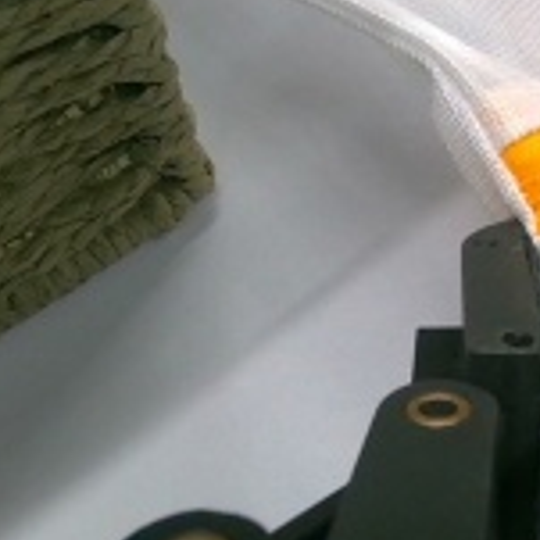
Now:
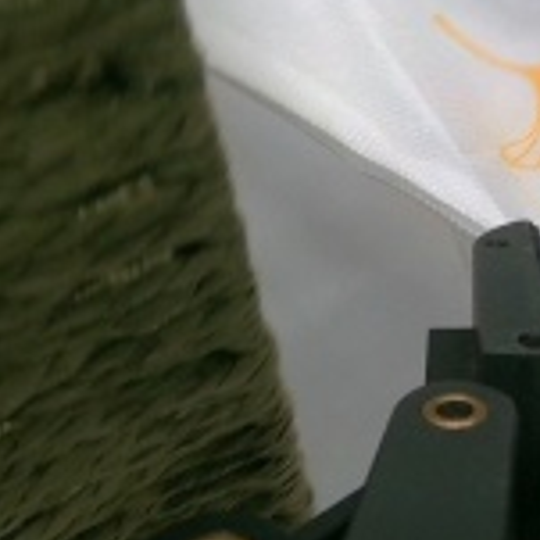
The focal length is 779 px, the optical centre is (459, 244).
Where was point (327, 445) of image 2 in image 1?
[226, 130]
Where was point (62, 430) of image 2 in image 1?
out of view
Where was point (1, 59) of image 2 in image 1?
on the gripper
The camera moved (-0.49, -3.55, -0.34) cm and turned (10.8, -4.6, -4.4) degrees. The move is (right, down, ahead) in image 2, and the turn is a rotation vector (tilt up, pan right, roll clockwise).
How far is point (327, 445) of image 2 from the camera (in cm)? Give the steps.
In image 1: (226, 130)
Lens distortion: small
Corrected for the turn = (226, 130) rotated by (-10.8, 4.6, 4.4) degrees = (299, 264)
Disparity in y = 264 - 445 = -181 px
Pixels from centre = 264 - 244 = 20 px
Depth = (focal length · move down - pixels from centre · move ahead) / disparity = (779 · (-3.55) - 20 · (-0.34)) / (-181) = (-2765.45 - (-6.8)) / (-181) = -2758.65 / (-181) = 15.2 cm
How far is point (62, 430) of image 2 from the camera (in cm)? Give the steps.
In image 1: out of view, so can't triangulate
Estimated depth ≈ 8.4 cm
